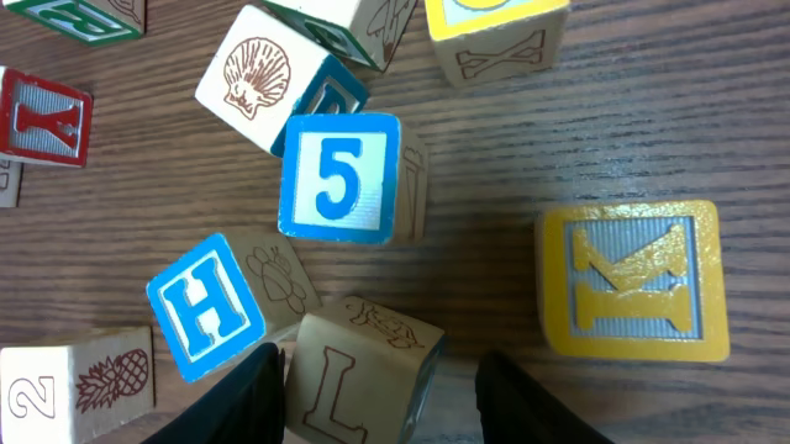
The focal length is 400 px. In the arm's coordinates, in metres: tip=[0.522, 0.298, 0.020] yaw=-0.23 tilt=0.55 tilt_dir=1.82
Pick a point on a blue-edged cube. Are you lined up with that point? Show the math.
Blue-edged cube: pixel (354, 160)
Going straight down, the gripper lands at: (390, 367)
Gap right in the image ≈ -0.007 m
Gap up in the image ≈ 0.049 m
Image right, in the arm's axes = (cos(yaw), sin(yaw)) = (cos(-0.23), sin(-0.23)) = (0.974, -0.228)
Image up, in the arm's axes = (-sin(yaw), cos(yaw)) = (0.228, 0.974)
Move = gap right · image right + gap up · image up = -0.007 · (0.974, -0.228) + 0.049 · (0.228, 0.974) = (0.004, 0.049) m
Goal = tip + move = (0.522, 0.298) + (0.004, 0.049) = (0.526, 0.347) m
Length of the move = √(0.004² + 0.049²) = 0.049 m
Lined up (within 0.02 m)? 0.049 ≥ 0.02, so no
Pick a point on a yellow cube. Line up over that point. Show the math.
Yellow cube: pixel (630, 254)
Going straight down, the gripper lands at: (390, 367)
Gap right in the image ≈ 0.049 m
Gap up in the image ≈ 0.028 m
Image right, in the arm's axes = (cos(yaw), sin(yaw)) = (cos(-0.23), sin(-0.23)) = (0.974, -0.228)
Image up, in the arm's axes = (-sin(yaw), cos(yaw)) = (0.228, 0.974)
Move = gap right · image right + gap up · image up = 0.049 · (0.974, -0.228) + 0.028 · (0.228, 0.974) = (0.054, 0.016) m
Goal = tip + move = (0.522, 0.298) + (0.054, 0.016) = (0.576, 0.314) m
Length of the move = √(0.054² + 0.016²) = 0.056 m
Lined up before the move (within 0.02 m)? 0.056 ≥ 0.02, so no
